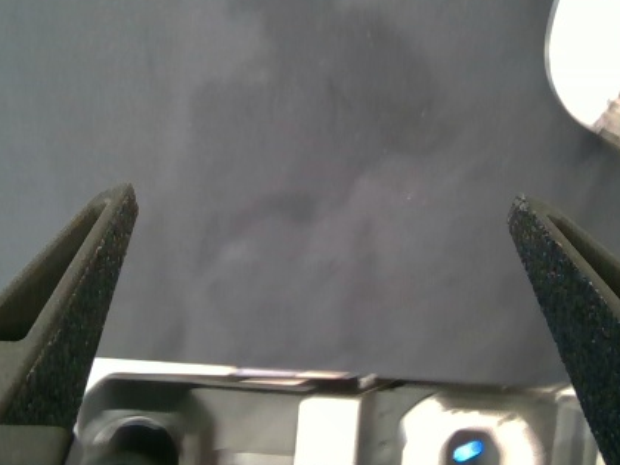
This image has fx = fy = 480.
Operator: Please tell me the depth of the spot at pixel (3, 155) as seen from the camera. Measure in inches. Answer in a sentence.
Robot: In this image, the depth of the spot at pixel (3, 155) is roughly 12.2 in.
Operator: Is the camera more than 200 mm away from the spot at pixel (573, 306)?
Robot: No
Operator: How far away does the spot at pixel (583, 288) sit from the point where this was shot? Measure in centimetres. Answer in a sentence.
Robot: In this image, the depth of the spot at pixel (583, 288) is roughly 9.6 cm.
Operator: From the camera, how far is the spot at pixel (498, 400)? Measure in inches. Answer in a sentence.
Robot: From where the picture was taken, the spot at pixel (498, 400) is about 19.9 in away.
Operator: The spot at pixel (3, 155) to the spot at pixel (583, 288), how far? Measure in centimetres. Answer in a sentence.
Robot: A straight line from the spot at pixel (3, 155) to the spot at pixel (583, 288) would be 34.3 cm long.
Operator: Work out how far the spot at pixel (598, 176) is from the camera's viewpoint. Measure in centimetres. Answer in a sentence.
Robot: From where the picture was taken, the spot at pixel (598, 176) is about 33.3 cm away.
